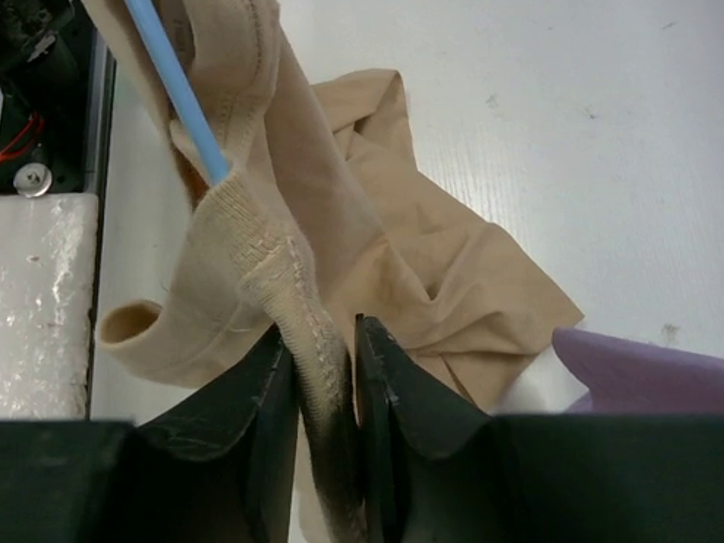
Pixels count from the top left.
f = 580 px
Does pixel [642, 68] fall at a range of less than 0.4 meters from the camera? Answer yes or no.
no

Depth of pixel [570, 507] from the viewer, in meters? A rough figure will do.
It's about 0.03 meters away.

Depth estimate for pixel [197, 306], please. Give it in meters. A rough figure will do.
Depth: 0.14 meters.

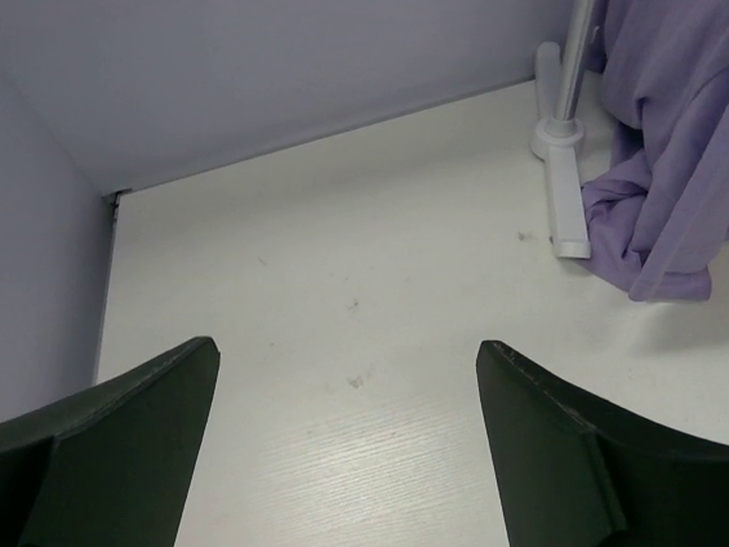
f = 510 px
Does pixel [336, 80] fall at a range of less than 0.32 meters from the camera? Answer yes or no.
no

Depth of pixel [352, 109] from the viewer, in meters? A rough figure will do.
It's about 0.71 meters away.

Depth estimate for pixel [461, 93], please. Give it in meters. A rough figure will do.
Depth: 0.72 meters.

